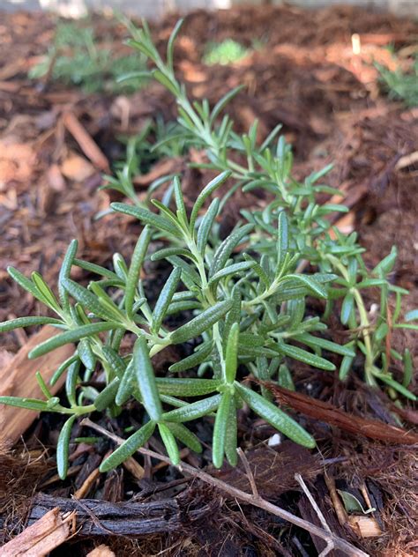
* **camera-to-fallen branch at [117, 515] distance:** 28.9 cm.
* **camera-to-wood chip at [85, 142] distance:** 47.1 cm.
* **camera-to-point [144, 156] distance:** 46.9 cm.
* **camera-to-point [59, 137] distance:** 47.3 cm.
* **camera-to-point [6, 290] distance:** 37.5 cm.
